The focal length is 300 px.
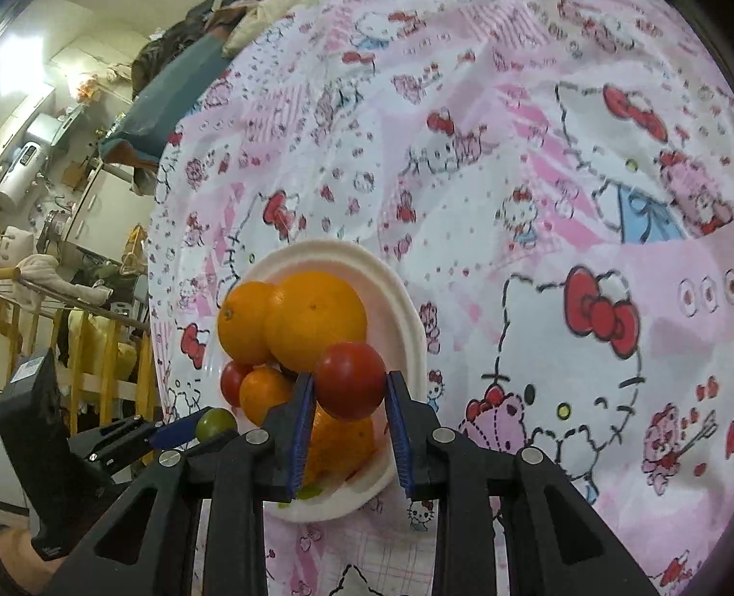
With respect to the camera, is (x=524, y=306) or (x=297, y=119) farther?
(x=297, y=119)

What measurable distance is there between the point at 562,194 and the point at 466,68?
0.477 ft

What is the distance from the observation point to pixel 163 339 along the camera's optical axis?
35.6 cm

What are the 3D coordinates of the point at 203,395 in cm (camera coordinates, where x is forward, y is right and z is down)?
(23.9, -15.4, 9.2)

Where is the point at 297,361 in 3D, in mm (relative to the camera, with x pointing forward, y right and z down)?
(163, -40, 36)

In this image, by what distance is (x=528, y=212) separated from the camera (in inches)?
5.51

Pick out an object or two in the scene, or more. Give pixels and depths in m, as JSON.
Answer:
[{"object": "red tomato", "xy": [350, 380], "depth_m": 0.107}, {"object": "yellow railing", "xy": [106, 360], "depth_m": 1.089}]

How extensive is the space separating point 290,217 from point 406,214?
115mm

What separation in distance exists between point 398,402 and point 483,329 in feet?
0.236

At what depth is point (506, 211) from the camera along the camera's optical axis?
5.94 inches

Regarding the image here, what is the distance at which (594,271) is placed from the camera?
0.110m

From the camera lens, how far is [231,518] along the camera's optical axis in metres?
0.043

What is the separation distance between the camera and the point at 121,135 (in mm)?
280

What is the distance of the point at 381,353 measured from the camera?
176 millimetres

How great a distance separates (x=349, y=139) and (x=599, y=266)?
20.9cm

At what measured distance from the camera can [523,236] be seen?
0.139m

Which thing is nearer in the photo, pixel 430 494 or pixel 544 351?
pixel 430 494

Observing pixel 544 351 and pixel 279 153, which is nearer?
pixel 544 351
